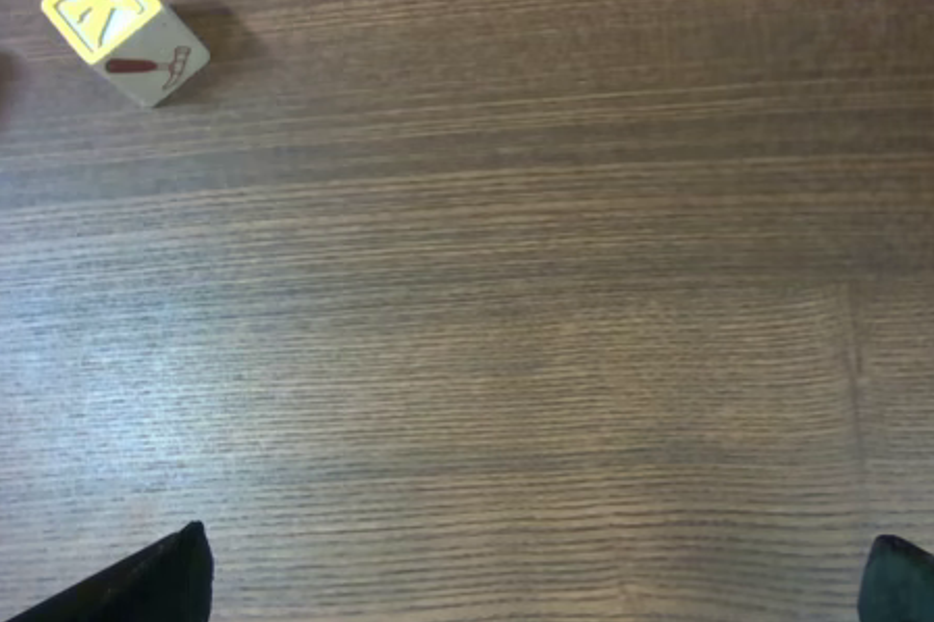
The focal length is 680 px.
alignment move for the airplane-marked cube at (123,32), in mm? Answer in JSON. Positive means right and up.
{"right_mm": -130, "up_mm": 66}
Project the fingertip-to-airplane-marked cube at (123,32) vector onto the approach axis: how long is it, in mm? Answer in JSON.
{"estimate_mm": 154}
